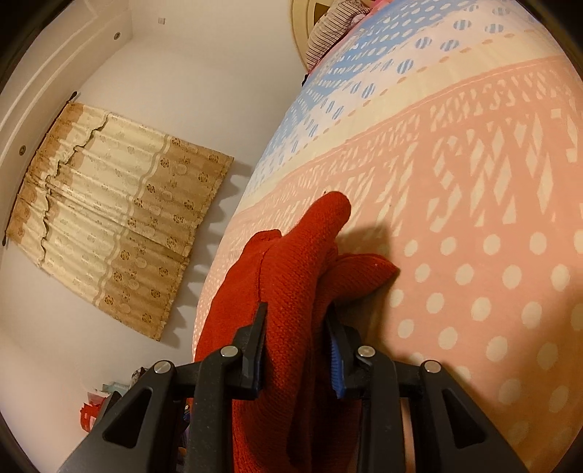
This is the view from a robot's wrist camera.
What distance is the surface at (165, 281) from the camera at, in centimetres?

146.0 centimetres

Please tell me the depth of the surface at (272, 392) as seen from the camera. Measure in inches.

2.9 inches

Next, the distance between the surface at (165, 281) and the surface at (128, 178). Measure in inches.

33.6 inches

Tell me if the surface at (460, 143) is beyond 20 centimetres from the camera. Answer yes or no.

No

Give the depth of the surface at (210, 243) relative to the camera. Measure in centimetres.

165.0 centimetres

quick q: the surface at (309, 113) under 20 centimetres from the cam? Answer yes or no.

No

